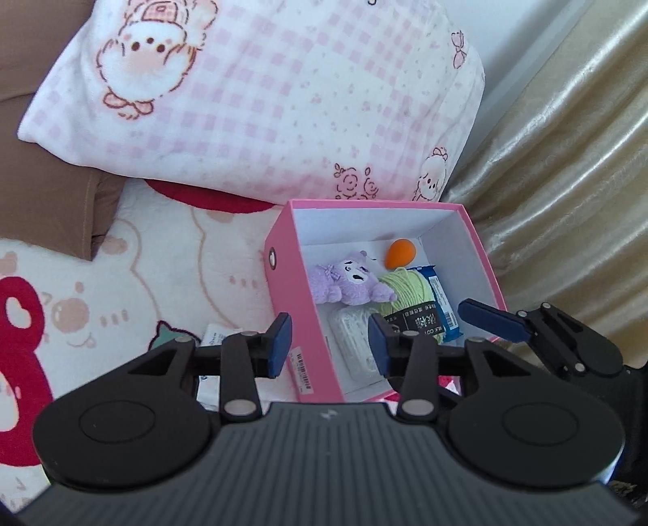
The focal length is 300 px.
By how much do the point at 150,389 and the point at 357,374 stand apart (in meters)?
0.317

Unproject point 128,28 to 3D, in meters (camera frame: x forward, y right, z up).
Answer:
(0.167, -0.175, 0.196)

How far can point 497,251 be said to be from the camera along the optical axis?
65.3 centimetres

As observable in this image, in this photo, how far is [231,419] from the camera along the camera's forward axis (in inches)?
2.25

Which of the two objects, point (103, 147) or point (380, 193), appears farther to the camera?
point (380, 193)

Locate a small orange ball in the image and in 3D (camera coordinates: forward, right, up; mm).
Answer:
(399, 253), at (438, 107, -5)

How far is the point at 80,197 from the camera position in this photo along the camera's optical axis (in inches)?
9.34

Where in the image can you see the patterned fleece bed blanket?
(134,283)

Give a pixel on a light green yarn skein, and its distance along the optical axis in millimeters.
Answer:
[407, 289], 357 millimeters

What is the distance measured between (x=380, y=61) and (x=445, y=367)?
387 millimetres

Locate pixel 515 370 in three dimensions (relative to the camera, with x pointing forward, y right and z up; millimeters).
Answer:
(70, 55, -35)

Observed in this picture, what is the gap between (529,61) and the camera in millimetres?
575

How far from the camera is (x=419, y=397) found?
2.53 inches

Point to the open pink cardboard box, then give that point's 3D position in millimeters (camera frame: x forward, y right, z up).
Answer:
[286,291], at (309, -42, -43)

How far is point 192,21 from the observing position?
0.197 metres

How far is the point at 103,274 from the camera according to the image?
0.868 feet

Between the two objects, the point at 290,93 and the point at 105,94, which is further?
the point at 290,93

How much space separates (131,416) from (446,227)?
479 mm

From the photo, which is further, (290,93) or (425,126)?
(425,126)

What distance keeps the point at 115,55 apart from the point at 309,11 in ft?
0.689

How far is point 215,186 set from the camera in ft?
1.116
